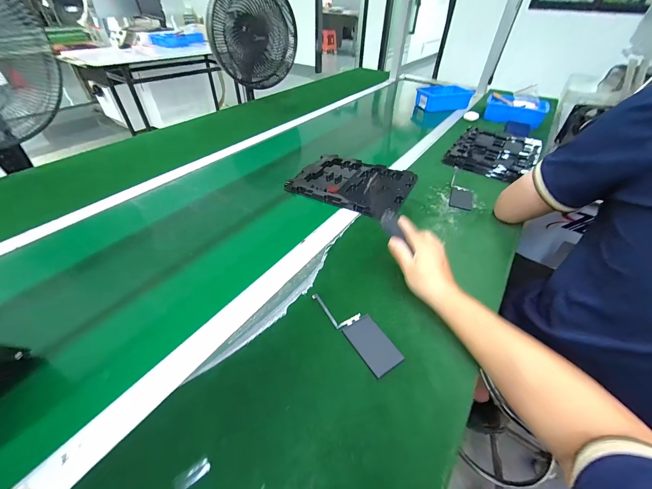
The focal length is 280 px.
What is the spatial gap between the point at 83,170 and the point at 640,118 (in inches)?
50.77

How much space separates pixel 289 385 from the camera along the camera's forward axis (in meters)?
0.336

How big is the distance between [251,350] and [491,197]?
2.085 feet

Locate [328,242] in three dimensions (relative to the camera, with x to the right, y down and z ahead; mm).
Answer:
(4, -4, 533)

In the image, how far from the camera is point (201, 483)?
272mm

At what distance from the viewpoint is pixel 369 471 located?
283 millimetres

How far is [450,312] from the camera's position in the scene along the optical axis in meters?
0.365

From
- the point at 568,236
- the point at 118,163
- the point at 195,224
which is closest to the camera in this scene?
the point at 195,224

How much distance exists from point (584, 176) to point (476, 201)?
0.232 m

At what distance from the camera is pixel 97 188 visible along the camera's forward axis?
0.928 meters

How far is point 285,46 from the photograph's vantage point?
1.147 meters

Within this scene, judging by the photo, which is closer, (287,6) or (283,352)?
(283,352)

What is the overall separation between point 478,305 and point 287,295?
0.273 metres

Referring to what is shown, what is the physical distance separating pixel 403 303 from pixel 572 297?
0.870ft

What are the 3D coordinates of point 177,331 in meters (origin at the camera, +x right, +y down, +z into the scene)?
(-0.268, 0.157, 0.500)

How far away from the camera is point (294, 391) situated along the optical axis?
0.331 meters

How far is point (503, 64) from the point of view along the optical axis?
212.5 cm

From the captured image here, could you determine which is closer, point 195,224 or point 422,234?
point 422,234

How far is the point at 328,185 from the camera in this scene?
2.271 ft

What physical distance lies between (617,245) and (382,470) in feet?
1.334

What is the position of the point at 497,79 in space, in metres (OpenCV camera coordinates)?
(1.371, -1.316, 2.208)

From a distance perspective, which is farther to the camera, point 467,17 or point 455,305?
point 467,17

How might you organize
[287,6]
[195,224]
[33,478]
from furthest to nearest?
1. [287,6]
2. [195,224]
3. [33,478]
